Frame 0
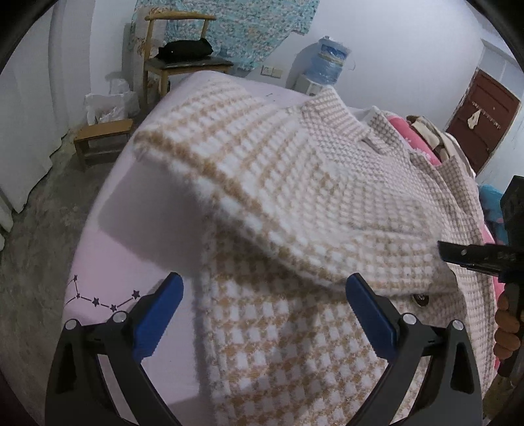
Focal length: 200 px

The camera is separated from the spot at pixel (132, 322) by 6.1 cm.
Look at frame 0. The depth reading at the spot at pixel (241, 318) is 10.6 cm.
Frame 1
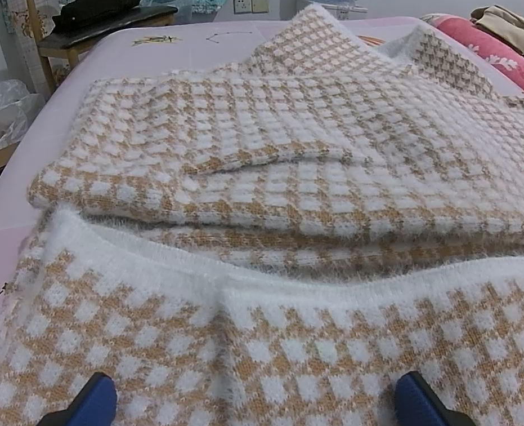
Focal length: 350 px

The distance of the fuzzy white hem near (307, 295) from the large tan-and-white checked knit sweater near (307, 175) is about 6.2 cm.
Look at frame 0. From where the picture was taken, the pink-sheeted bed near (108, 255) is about 10.8 cm away.
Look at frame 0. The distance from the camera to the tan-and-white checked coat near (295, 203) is 14.3 cm.
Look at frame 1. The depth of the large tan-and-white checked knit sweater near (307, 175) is 16.0 cm.
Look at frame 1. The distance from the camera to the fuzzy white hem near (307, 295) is 11.8 cm.
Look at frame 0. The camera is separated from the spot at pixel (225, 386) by 8.1 cm.
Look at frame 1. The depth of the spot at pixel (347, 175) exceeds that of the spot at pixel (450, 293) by 4.9 cm.
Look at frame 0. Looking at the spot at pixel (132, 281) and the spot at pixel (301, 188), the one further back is the spot at pixel (301, 188).
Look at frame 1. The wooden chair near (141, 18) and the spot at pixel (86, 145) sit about 100.5 cm from each other.
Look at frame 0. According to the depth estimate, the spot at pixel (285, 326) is 11.1 cm from the camera.
